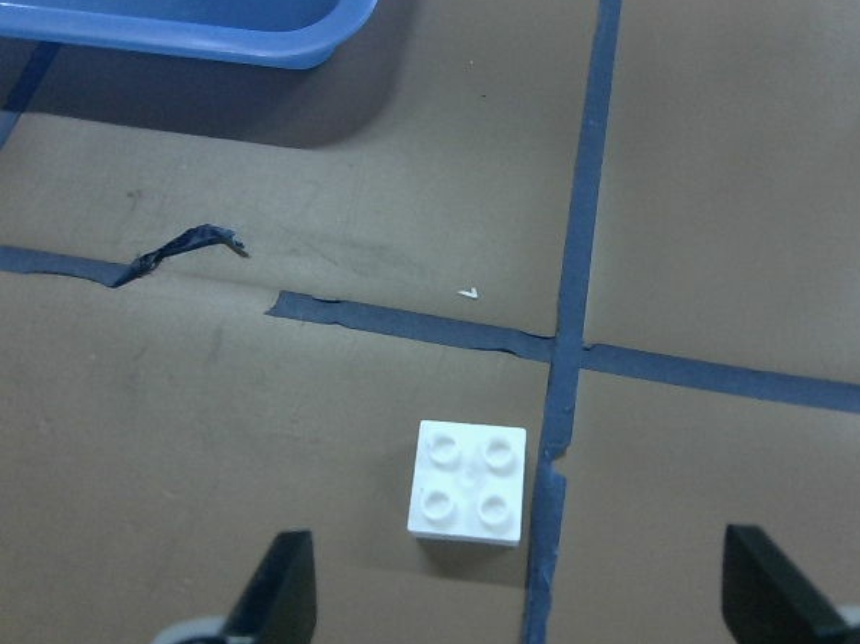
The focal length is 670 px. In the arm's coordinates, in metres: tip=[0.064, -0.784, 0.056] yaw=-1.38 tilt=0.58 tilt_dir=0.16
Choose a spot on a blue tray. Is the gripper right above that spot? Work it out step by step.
Blue tray: at (262, 10)
Where the gripper would land: (506, 567)
Offset right in the picture ≈ -0.099 m
Offset up in the picture ≈ 0.230 m
Picture right, in the arm's axes = (cos(yaw), sin(yaw)) = (cos(-1.38), sin(-1.38)) = (0.190, -0.982)
Picture up, in the arm's axes = (-sin(yaw), cos(yaw)) = (0.982, 0.190)
Move = offset right × picture right + offset up × picture up = -0.099 × (0.190, -0.982) + 0.230 × (0.982, 0.190) = (0.207, 0.141) m
New position = tip + move = (0.064, -0.784) + (0.207, 0.141) = (0.271, -0.643) m
Length of the move = √(0.207² + 0.141²) = 0.250 m
Lined up (within 0.02 m)? 0.250 ≥ 0.02, so no
